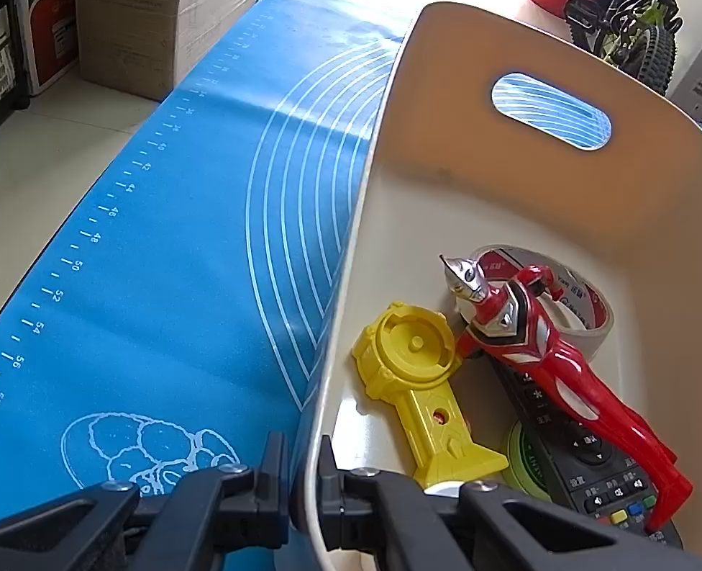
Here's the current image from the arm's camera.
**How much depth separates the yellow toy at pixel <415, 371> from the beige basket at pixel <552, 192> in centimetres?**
10.7

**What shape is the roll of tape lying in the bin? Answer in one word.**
Ring

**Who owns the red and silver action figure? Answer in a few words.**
Can't tell from the photo.

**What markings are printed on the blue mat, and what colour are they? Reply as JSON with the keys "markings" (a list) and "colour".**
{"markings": ["curved lines", "ruler scale with numbers", "cartoon-like outline drawing"], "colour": "white"}

